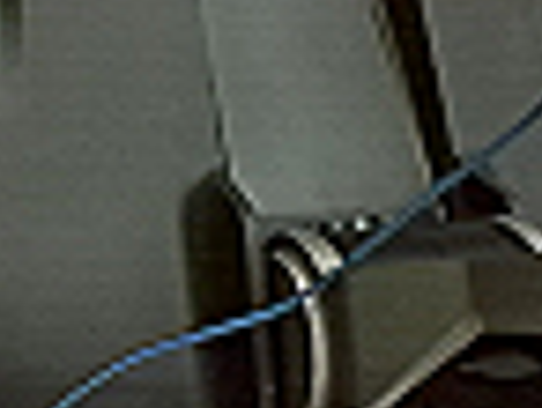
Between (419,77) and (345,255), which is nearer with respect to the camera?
(345,255)

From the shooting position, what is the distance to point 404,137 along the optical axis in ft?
1.826

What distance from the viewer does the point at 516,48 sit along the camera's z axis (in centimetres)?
58.6

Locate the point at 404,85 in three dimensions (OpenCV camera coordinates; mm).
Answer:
(111, -99, 567)

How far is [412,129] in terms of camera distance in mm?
560

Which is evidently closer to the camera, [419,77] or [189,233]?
[189,233]

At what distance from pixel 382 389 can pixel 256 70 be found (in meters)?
0.274

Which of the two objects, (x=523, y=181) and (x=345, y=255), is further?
(x=523, y=181)

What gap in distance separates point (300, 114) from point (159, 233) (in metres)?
0.162

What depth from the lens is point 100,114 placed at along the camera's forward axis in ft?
1.399

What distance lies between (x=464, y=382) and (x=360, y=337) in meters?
0.053

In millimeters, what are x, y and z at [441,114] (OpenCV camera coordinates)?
(135, -71, 542)

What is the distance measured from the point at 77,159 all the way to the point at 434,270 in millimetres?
229

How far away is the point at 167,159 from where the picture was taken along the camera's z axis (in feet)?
1.424

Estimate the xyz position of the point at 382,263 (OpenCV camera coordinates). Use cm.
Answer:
(5.5, 2.9, 33.5)

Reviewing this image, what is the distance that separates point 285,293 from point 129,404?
0.369 feet

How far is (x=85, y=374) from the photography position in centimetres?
38.8

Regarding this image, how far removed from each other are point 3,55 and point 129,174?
0.351 feet

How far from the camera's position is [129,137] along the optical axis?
430mm

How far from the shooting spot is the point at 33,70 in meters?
0.418

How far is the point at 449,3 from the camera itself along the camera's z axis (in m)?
0.566
